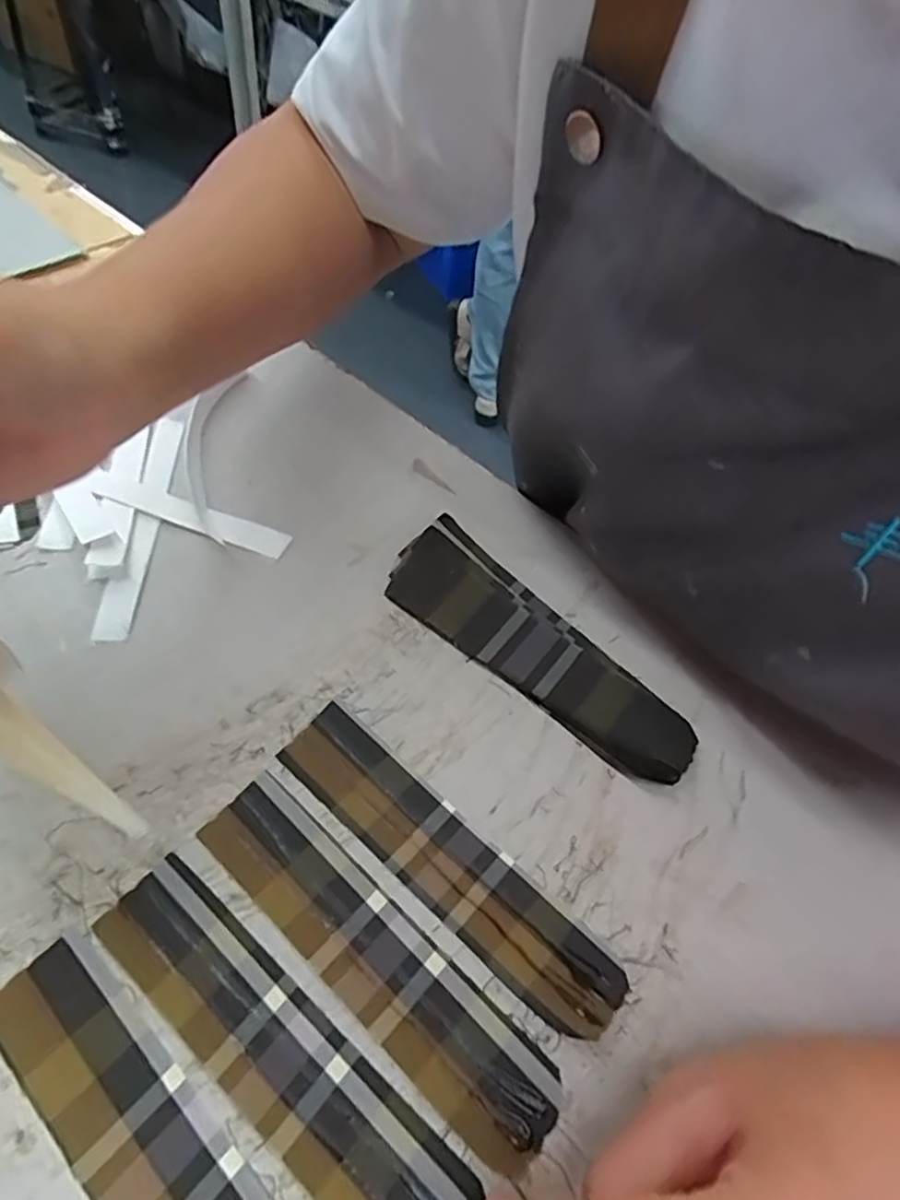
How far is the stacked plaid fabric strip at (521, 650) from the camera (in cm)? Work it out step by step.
Edge pixels: (405, 547), (677, 780)
Actual span ~ 15.3 cm
Apparent span = sqrt((677 - 405)**2 + (780 - 547)**2) = 358 px
Focal length ~ 660 px
Distance from the camera = focal length * actual span / apparent span = 660 * 15.3 / 358 = 28.2 cm
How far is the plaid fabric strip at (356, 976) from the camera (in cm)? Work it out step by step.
Edge pixels: (235, 800), (540, 1149)
Actual span ~ 15.1 cm
Apparent span = sqrt((540 - 235)**2 + (1149 - 800)**2) = 463 px
Distance from the camera = focal length * actual span / apparent span = 660 * 15.1 / 463 = 21.5 cm
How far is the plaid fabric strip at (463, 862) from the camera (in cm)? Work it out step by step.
Edge pixels: (301, 732), (610, 1020)
Actual span ~ 15.0 cm
Apparent span = sqrt((610 - 301)**2 + (1020 - 732)**2) = 422 px
Distance from the camera = focal length * actual span / apparent span = 660 * 15.0 / 422 = 23.5 cm
